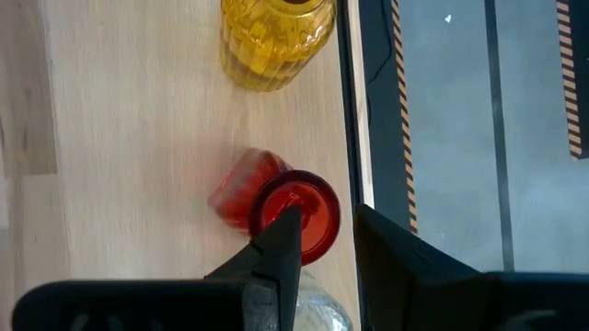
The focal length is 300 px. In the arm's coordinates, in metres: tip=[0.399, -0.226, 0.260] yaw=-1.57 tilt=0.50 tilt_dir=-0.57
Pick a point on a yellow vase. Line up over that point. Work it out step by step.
Yellow vase: pixel (274, 30)
Going straight down, the gripper lands at: (269, 200)
Offset right in the image: about -0.014 m
Offset up in the image: about 0.086 m
Image right, in the arm's axes = (cos(yaw), sin(yaw)) = (cos(-1.57), sin(-1.57)) = (0.001, -1.000)
Image up, in the arm's axes = (-sin(yaw), cos(yaw)) = (1.000, 0.001)
Move = offset right * image right + offset up * image up = -0.014 * (0.001, -1.000) + 0.086 * (1.000, 0.001) = (0.086, 0.014) m
New position = tip + move = (0.399, -0.226) + (0.086, 0.014) = (0.485, -0.212) m
Length of the move = sqrt(0.086^2 + 0.014^2) = 0.087 m
Lined up already (within 0.02 m)? 0.087 >= 0.02, so no
